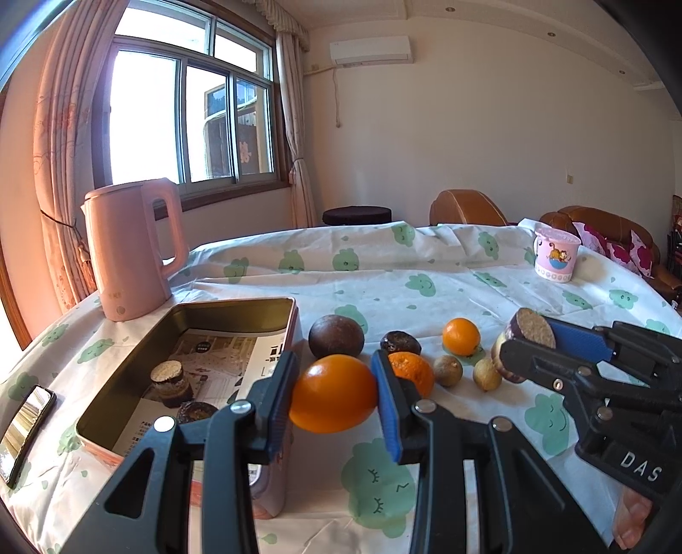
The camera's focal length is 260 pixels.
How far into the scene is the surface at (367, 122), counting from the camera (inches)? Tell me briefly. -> About 84.9 in from the camera.
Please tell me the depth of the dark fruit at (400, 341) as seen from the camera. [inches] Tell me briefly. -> The depth is 8.8 in.
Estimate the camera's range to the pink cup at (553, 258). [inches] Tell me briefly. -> Roughly 13.6 in.
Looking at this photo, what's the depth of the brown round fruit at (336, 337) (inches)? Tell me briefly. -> Looks like 8.4 in.
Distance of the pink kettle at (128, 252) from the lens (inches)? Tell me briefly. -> Roughly 12.1 in from the viewpoint.
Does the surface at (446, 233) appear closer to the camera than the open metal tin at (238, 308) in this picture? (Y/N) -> N
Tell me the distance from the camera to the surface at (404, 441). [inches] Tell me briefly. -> About 2.6 in from the camera.
